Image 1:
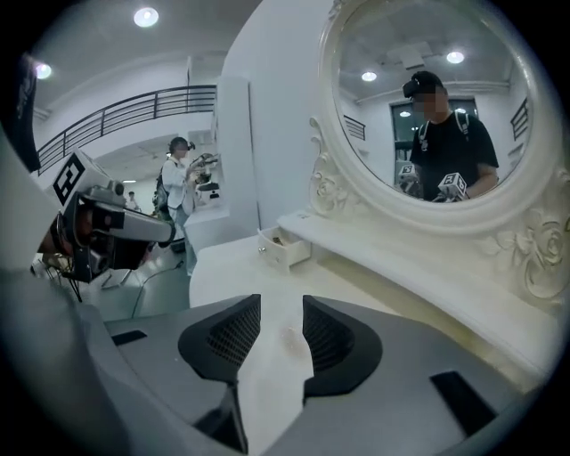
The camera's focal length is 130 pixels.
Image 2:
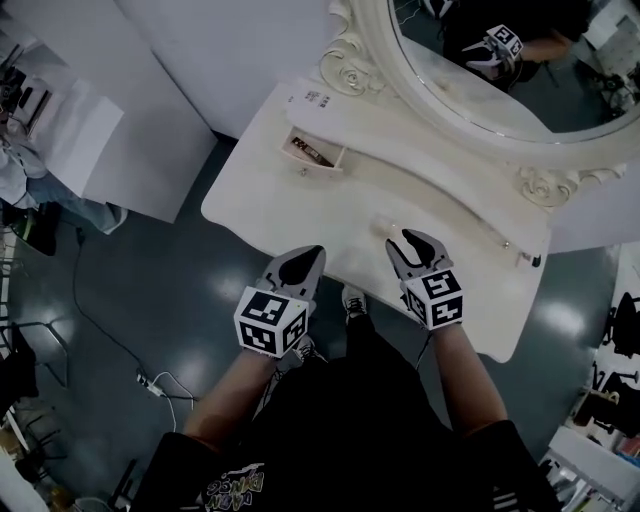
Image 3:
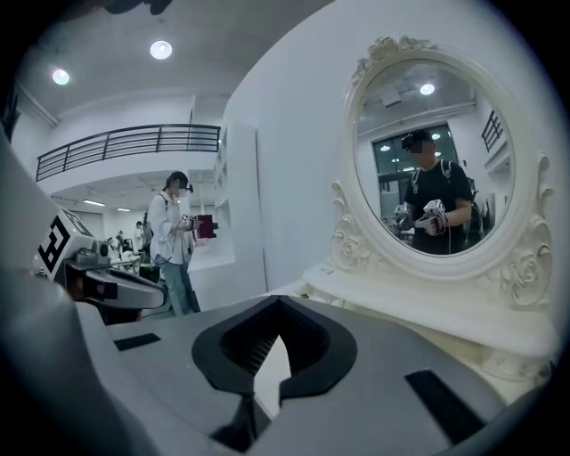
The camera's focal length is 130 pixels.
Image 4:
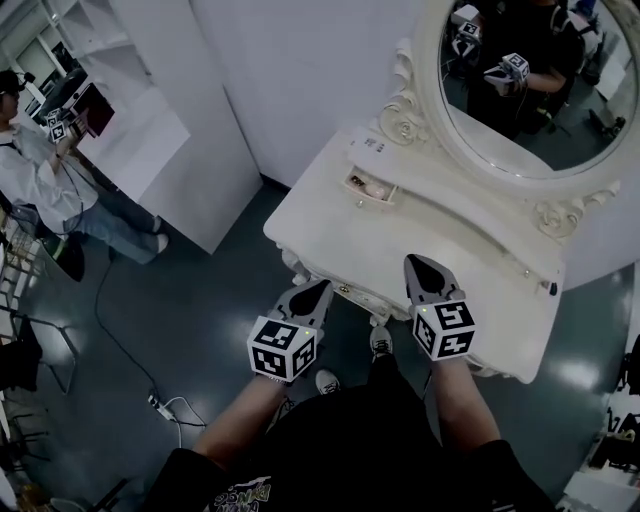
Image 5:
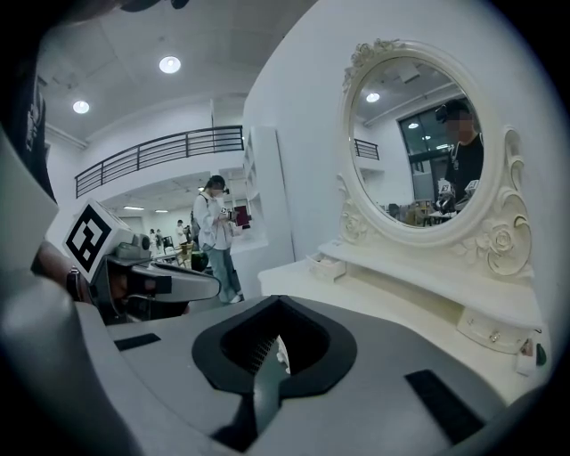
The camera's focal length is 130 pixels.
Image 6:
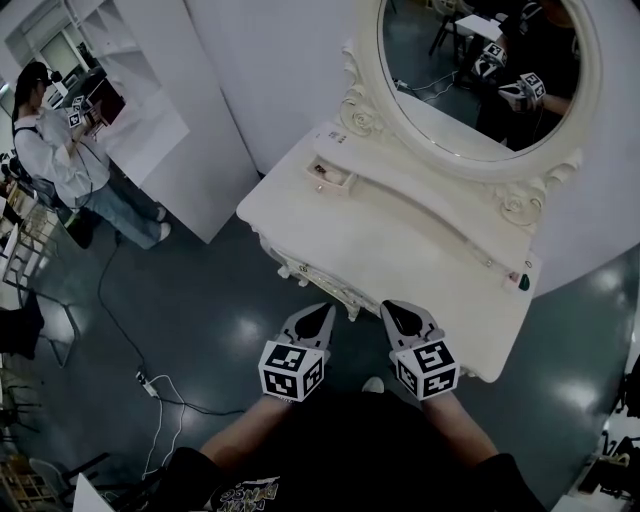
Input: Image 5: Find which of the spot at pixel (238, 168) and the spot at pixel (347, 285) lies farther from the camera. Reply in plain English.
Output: I'd go with the spot at pixel (238, 168).
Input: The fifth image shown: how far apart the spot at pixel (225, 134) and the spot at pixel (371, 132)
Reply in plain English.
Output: Around 154.0 inches.
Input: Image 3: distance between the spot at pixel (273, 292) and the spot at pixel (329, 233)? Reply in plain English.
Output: Close to 13.1 inches.
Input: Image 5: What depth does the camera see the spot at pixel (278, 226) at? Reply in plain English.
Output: I'd estimate 49.5 inches.
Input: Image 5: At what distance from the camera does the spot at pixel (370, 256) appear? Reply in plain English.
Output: It's 16.6 inches away.
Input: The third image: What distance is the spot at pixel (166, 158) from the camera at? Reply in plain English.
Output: Somewhere near 86.2 inches.
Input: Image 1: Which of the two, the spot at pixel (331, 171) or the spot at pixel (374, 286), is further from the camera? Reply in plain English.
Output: Looks like the spot at pixel (331, 171).
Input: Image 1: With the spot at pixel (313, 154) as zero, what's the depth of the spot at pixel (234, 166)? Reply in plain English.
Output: Looks like 19.9 inches.
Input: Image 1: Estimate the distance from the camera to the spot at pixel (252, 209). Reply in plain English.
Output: Close to 42.8 inches.
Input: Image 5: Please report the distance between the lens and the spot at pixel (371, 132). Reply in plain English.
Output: It's 15.5 inches away.
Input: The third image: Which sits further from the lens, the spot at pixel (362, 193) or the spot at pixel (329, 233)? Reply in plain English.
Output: The spot at pixel (329, 233), by depth.
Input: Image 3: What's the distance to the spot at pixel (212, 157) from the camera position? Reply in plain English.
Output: 107.4 inches, roughly.
